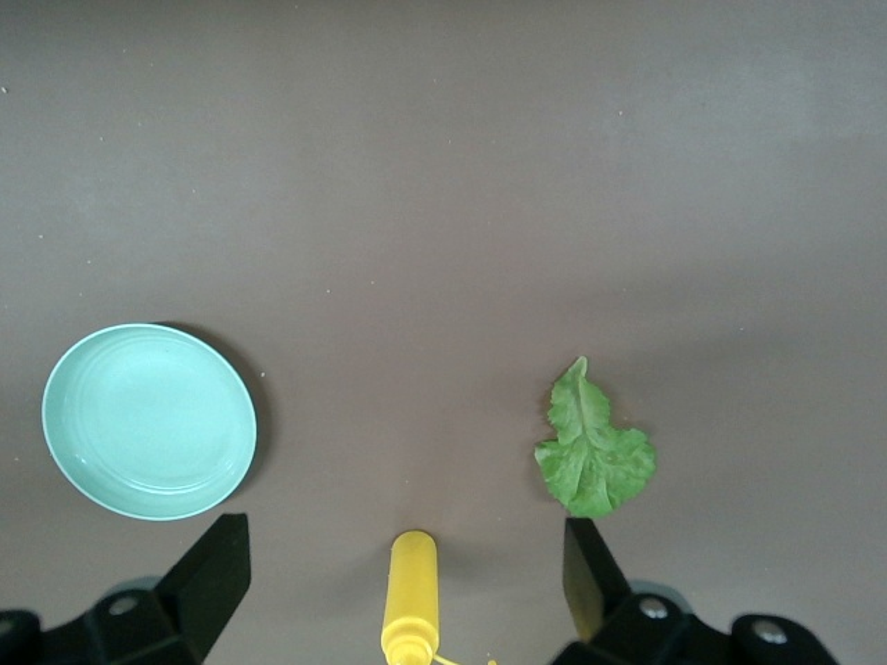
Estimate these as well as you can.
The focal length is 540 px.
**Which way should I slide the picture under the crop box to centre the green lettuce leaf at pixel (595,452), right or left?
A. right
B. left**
B. left

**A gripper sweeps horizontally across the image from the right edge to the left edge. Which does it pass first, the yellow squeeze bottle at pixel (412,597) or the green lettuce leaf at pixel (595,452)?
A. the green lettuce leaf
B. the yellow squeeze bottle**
A. the green lettuce leaf

